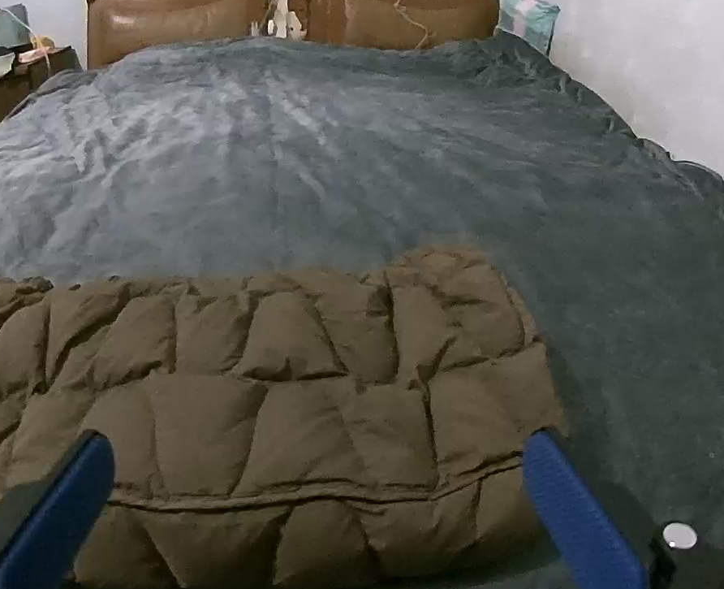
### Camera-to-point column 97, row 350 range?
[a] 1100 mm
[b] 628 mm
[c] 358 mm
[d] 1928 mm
[c]

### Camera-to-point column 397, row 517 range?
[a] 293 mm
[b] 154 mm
[a]

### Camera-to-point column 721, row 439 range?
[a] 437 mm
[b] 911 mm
[a]

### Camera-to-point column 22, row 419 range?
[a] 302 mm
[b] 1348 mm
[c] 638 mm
[a]

